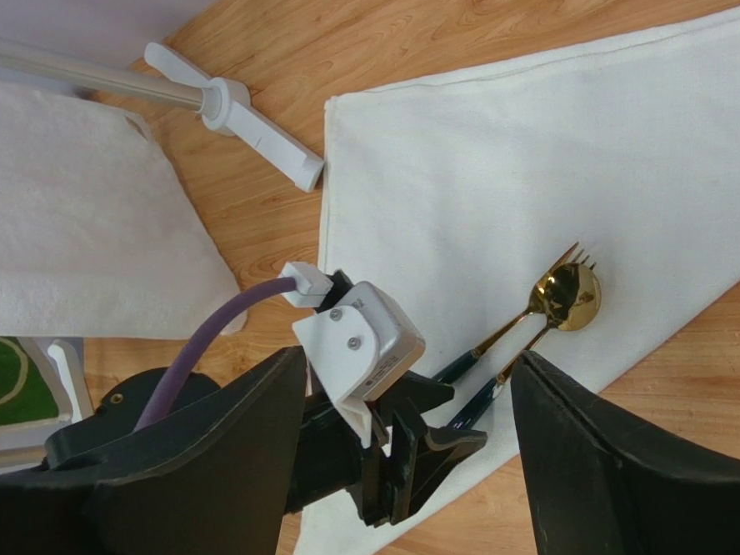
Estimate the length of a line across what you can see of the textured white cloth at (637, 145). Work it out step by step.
Real size ≈ 19.0 cm
Endpoints: (613, 37), (678, 328)
Size in pixels = √((678 − 613)² + (328 − 37)²) = 298 px
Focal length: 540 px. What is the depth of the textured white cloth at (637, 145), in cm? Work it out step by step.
Distance from the camera = focal length × real size / size in pixels = 540 × 19.0 / 298 = 34.4 cm
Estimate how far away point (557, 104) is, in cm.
36.5
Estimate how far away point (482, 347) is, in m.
0.396
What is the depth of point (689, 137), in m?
0.315
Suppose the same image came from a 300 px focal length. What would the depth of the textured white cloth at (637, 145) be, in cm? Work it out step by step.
Distance from the camera = focal length × real size / size in pixels = 300 × 19.0 / 298 = 19.1 cm
